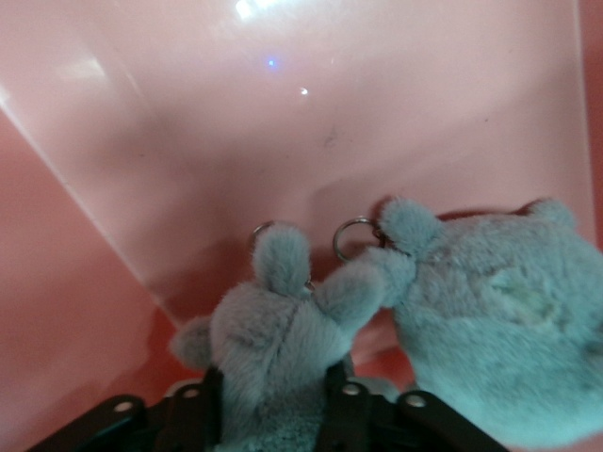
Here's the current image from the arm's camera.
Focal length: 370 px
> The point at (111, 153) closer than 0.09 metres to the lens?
no
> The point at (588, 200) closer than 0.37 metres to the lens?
yes
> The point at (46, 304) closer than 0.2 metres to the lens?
yes
